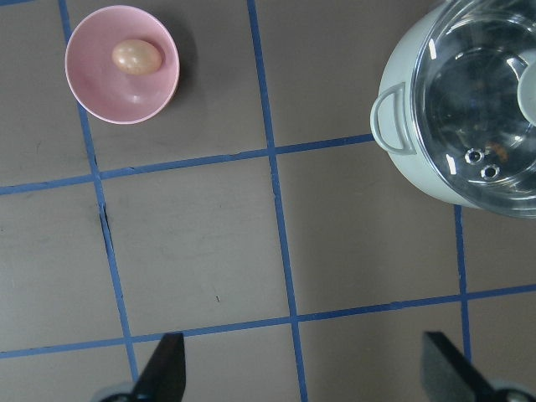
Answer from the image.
physical length of the egg at <135, 56> = 2.4 in
the egg at <135, 56> width, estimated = 1.6 in
the lid at <477, 137> observed depth = 18.3 in
the egg at <135, 56> distance to camera = 18.4 in
